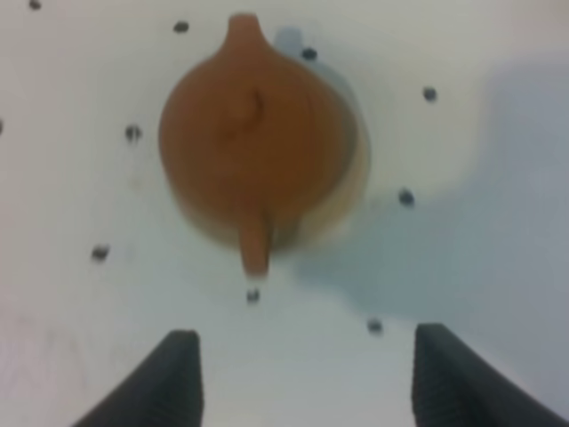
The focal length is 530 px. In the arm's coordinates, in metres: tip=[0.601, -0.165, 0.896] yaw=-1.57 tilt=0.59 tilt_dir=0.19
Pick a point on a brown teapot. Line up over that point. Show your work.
Brown teapot: at (253, 146)
Going straight down, the gripper lands at: (330, 332)
Error right in the image ≈ -0.028 m
Error up in the image ≈ 0.079 m
Image right, in the arm's axes = (cos(yaw), sin(yaw)) = (cos(-1.57), sin(-1.57)) = (0.001, -1.000)
Image up, in the arm's axes = (-sin(yaw), cos(yaw)) = (1.000, 0.001)
Move = error right · image right + error up · image up = -0.028 · (0.001, -1.000) + 0.079 · (1.000, 0.001) = (0.079, 0.028) m
New position = tip + move = (0.601, -0.165) + (0.079, 0.028) = (0.680, -0.137) m
Distance to move = √(0.079² + 0.028²) = 0.084 m
Lined up already (within 0.02 m)? 0.084 ≥ 0.02, so no
